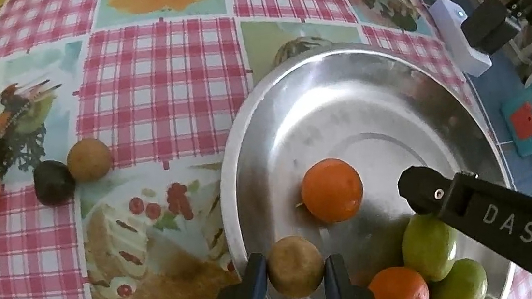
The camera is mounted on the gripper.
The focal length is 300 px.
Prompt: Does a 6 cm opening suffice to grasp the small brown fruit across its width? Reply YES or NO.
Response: YES

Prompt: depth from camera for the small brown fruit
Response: 11.4 cm

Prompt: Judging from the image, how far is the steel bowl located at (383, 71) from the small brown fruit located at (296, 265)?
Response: 17.0 cm

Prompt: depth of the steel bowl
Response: 21.2 cm

